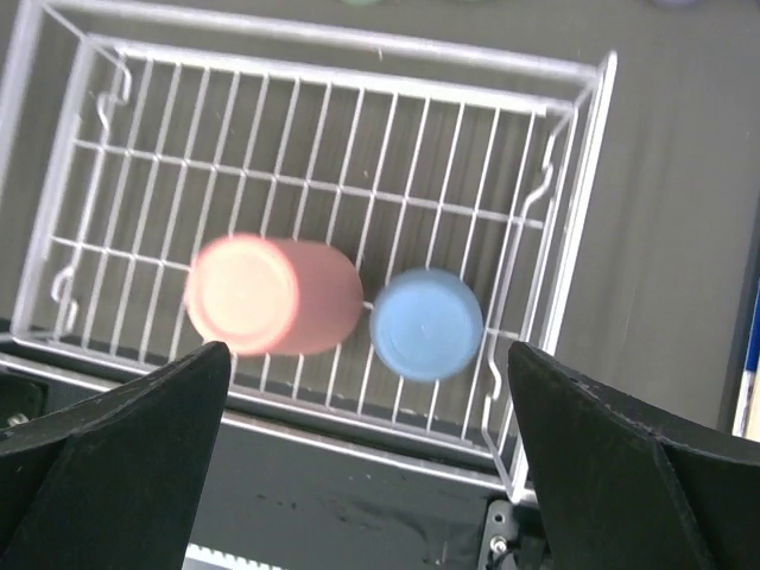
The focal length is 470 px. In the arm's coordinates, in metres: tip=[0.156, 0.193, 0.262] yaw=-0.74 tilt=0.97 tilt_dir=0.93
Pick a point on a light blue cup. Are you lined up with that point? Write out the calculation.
Light blue cup: at (425, 321)
Going straight down, the gripper lands at: (395, 344)
Offset right in the picture ≈ 0.015 m
Offset up in the picture ≈ 0.011 m
Picture right, in the arm's axes = (cos(yaw), sin(yaw)) = (cos(-0.74), sin(-0.74)) = (0.738, -0.674)
Picture up, in the arm's axes = (-sin(yaw), cos(yaw)) = (0.674, 0.738)
Move = offset right × picture right + offset up × picture up = 0.015 × (0.738, -0.674) + 0.011 × (0.674, 0.738) = (0.018, -0.002) m
New position = tip + move = (0.156, 0.193) + (0.018, -0.002) = (0.174, 0.191) m
Distance to move = √(0.018² + (-0.002)²) = 0.018 m
Lined up (within 0.02 m)? 0.018 < 0.02, so yes
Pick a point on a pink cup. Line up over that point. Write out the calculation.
Pink cup: at (263, 296)
Going straight down, the gripper lands at: (395, 344)
Offset right in the picture ≈ -0.063 m
Offset up in the picture ≈ 0.023 m
Picture right, in the arm's axes = (cos(yaw), sin(yaw)) = (cos(-0.74), sin(-0.74)) = (0.738, -0.674)
Picture up, in the arm's axes = (-sin(yaw), cos(yaw)) = (0.674, 0.738)
Move = offset right × picture right + offset up × picture up = -0.063 × (0.738, -0.674) + 0.023 × (0.674, 0.738) = (-0.031, 0.059) m
New position = tip + move = (0.156, 0.193) + (-0.031, 0.059) = (0.125, 0.252) m
Distance to move = √((-0.031)² + 0.059²) = 0.067 m
Lined up before moving (within 0.02 m)? 0.067 ≥ 0.02, so no
